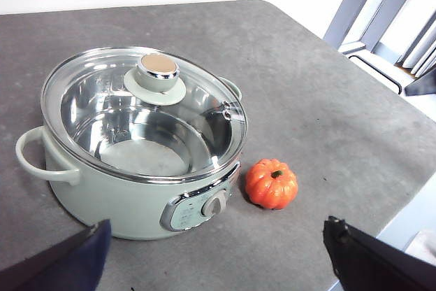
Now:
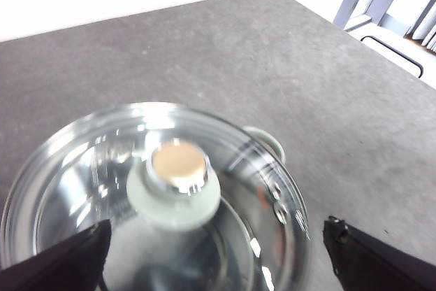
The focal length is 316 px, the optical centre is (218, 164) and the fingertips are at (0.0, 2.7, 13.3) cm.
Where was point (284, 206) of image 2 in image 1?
[230, 113]
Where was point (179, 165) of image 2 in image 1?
[159, 65]
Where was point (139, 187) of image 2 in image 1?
[132, 80]
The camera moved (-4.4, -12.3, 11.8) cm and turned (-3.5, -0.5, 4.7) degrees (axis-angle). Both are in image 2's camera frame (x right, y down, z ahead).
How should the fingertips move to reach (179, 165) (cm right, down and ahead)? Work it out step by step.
In image 1: (159, 65)
Lens distortion: small
With the camera's turn undone = (159, 65) rotated by (3.5, 0.5, -4.7) degrees = (152, 49)
Disparity in y = 49 - 165 = -116 px
Pixels from centre = 49 - 164 = -115 px
Depth = (focal length * move down - pixels from centre * move ahead) / disparity = (316 * (-12.3) - (-115) * 11.8) / (-116) = (-3886.8 - (-1357)) / (-116) = -2529.8 / (-116) = 21.8 cm
Right of the camera = (x - centre x) * depth / focal length = (179 - 218) * 21.8 / 316 = -2.7 cm
Down from the camera = (y - centre y) * depth / focal length = (165 - 164) * 21.8 / 316 = 0.1 cm
Offset = (right, down, depth) - fingertips = (-2.7, 0.1, 21.8) - (0.0, 2.7, 13.3) = (-2.7, -2.6, 8.5) cm
Between the fingers? no
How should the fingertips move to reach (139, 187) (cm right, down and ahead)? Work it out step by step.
In image 1: (132, 80)
Lens distortion: small
With the camera's turn undone = (132, 80) rotated by (3.5, 0.5, -4.7) degrees = (126, 67)
Disparity in y = 67 - 187 = -120 px
Pixels from centre = 67 - 164 = -97 px
Depth = (focal length * move down - pixels from centre * move ahead) / disparity = (316 * (-12.3) - (-97) * 11.8) / (-120) = (-3886.8 - (-1144.6)) / (-120) = -2742.2 / (-120) = 22.9 cm
Right of the camera = (x - centre x) * depth / focal length = (139 - 218) * 22.9 / 316 = -5.7 cm
Down from the camera = (y - centre y) * depth / focal length = (187 - 164) * 22.9 / 316 = 1.7 cm
Offset = (right, down, depth) - fingertips = (-5.7, 1.7, 22.9) - (0.0, 2.7, 13.3) = (-5.7, -1.0, 9.6) cm
Between the fingers? no
